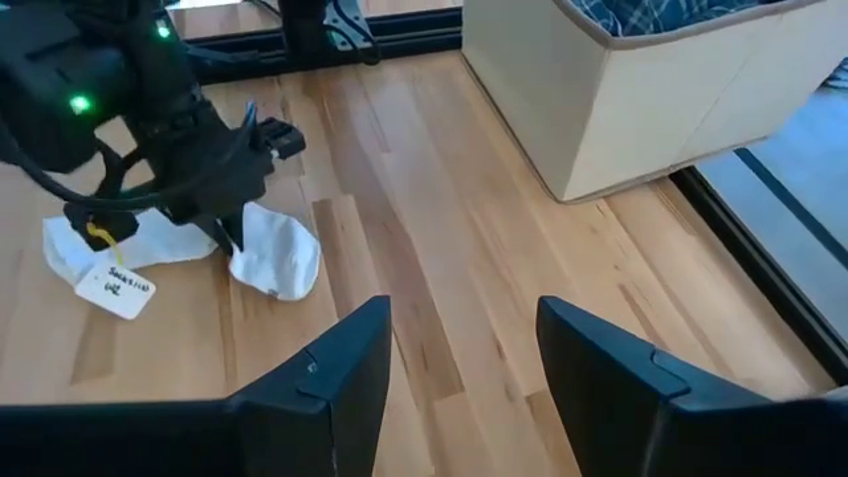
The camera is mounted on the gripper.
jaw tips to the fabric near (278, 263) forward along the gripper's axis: 27 cm
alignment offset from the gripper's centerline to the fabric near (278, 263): Left: 15 cm, then down: 10 cm
